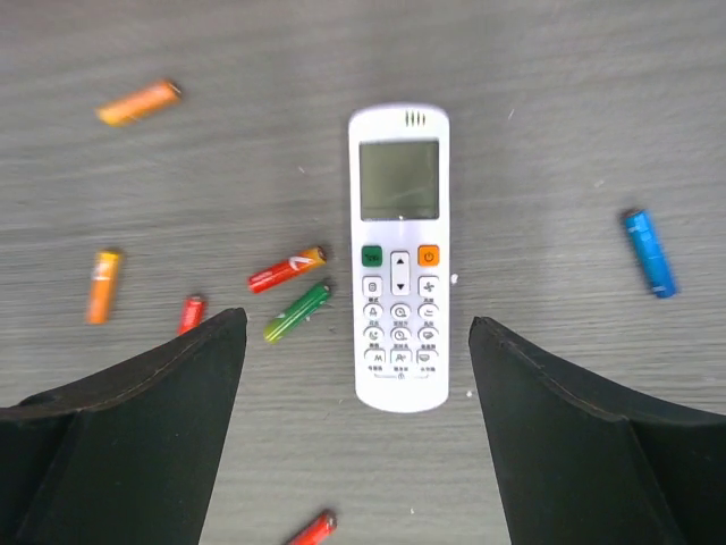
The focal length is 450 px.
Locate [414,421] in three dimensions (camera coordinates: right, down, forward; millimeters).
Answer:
(27, 81, 240)

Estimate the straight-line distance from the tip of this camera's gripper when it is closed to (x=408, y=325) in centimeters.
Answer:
6.6

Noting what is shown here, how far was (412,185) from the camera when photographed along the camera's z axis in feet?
0.669

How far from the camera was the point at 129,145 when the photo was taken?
0.783 ft

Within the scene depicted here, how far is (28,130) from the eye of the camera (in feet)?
0.805

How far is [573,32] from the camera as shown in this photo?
20.1cm

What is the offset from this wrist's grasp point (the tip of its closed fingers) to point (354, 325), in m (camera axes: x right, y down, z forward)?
(-0.002, 0.008, 0.067)

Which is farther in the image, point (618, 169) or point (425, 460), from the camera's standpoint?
point (425, 460)

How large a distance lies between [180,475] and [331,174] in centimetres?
16.0

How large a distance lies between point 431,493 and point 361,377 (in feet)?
0.280

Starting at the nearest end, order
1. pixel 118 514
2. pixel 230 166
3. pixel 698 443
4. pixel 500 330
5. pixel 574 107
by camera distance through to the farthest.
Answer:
pixel 698 443, pixel 118 514, pixel 500 330, pixel 574 107, pixel 230 166

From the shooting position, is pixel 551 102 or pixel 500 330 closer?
pixel 500 330

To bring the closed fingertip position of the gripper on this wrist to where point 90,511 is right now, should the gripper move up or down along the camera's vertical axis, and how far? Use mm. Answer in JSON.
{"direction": "down", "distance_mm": 20}

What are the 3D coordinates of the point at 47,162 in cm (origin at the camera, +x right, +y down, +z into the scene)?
(-17.8, -6.1, 24.7)

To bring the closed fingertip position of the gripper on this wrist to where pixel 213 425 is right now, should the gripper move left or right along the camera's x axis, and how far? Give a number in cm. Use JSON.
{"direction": "left", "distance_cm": 3.9}

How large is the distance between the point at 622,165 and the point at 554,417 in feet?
0.546

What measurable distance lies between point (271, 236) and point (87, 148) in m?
0.115

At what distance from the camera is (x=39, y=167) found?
248 mm

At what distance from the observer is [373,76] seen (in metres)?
0.216

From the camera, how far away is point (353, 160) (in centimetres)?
20.5

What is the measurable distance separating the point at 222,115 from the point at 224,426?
0.163 m

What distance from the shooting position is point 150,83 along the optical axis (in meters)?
0.232

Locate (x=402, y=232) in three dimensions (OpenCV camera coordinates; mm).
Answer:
(17, -18, 205)

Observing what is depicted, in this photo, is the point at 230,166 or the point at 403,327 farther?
the point at 230,166

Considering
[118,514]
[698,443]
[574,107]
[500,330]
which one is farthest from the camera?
[574,107]

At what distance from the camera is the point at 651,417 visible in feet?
0.223

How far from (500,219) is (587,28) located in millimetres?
94
